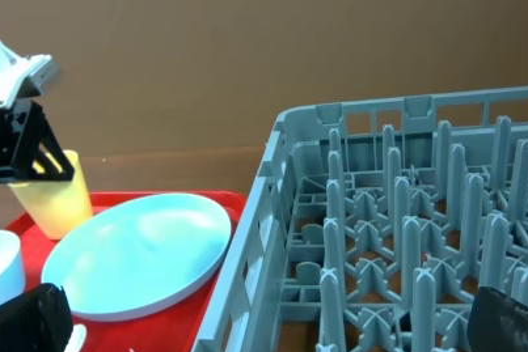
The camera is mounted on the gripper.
- How far left or right should I steer the arm to line up with the yellow cup? [mm] Digits only. Use signs: + is left.
= 229
- How far must I push the gripper forward so the fingertips line up with the yellow cup? [mm] Digits only.
= 319
